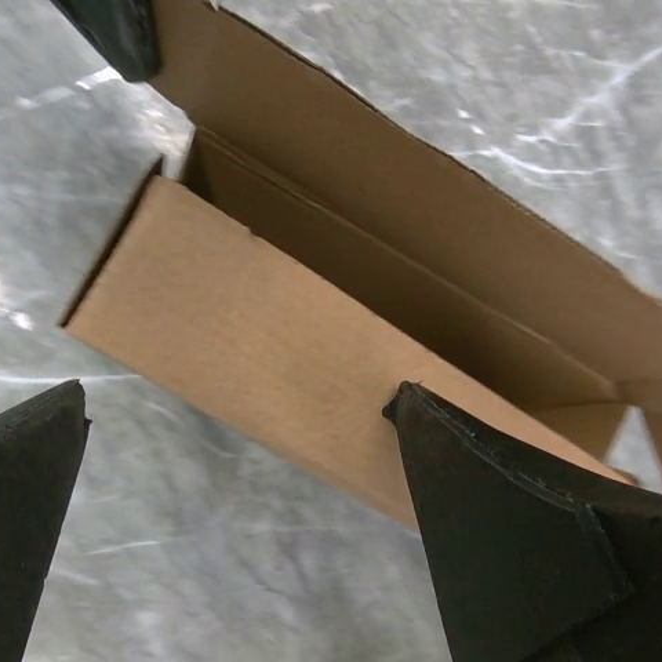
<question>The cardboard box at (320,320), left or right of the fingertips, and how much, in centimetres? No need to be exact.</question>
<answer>2 centimetres to the right</answer>
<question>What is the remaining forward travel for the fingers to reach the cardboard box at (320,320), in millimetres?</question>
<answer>14 millimetres</answer>
